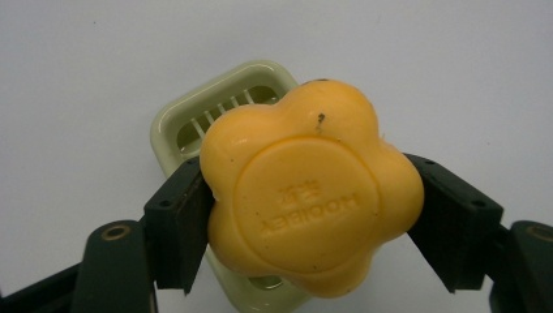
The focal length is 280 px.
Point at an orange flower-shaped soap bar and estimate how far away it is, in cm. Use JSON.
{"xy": [316, 185], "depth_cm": 6.8}
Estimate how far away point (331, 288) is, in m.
0.08
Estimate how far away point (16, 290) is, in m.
0.16
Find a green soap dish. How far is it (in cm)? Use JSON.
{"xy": [258, 82], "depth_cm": 16.6}
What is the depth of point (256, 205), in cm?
7.0
